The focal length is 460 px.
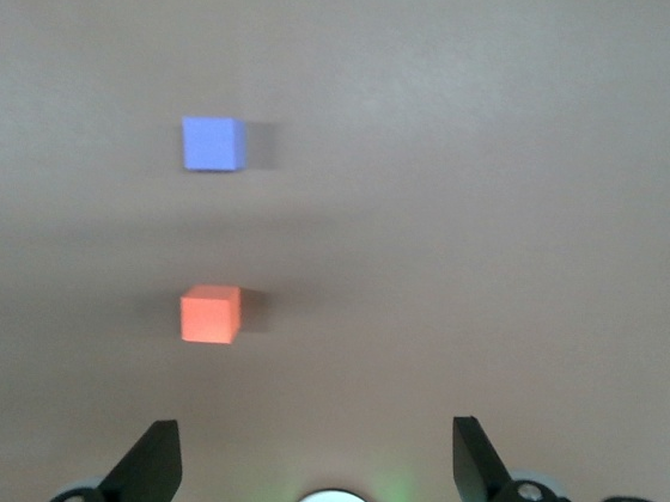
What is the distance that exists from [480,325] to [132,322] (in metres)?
0.51

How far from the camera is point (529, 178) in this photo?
605 mm

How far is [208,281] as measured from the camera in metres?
0.67

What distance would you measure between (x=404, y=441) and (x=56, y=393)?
551 mm

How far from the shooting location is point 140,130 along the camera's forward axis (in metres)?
0.62

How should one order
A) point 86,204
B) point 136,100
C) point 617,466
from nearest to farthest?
point 136,100
point 86,204
point 617,466

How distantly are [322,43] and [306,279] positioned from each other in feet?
1.02

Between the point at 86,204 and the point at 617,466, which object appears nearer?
the point at 86,204

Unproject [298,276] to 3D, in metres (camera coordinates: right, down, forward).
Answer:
(-0.051, 0.037, 0.658)

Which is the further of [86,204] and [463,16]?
[86,204]

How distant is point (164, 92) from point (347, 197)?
274 millimetres

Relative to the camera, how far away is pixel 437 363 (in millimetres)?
679

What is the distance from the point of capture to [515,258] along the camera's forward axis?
2.077 ft

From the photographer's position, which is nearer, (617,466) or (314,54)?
(314,54)

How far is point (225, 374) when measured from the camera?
70.4cm

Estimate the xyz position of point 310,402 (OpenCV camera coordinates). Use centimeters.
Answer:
(-3.7, 23.2, 70.8)

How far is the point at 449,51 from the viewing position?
1.880 feet

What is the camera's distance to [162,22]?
1.918 feet

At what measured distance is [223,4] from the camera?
575 mm

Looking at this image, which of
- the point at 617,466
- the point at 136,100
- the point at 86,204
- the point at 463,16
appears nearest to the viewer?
the point at 463,16

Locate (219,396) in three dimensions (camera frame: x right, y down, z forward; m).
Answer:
(-0.178, 0.224, 0.714)

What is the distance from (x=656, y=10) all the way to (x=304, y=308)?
0.58m
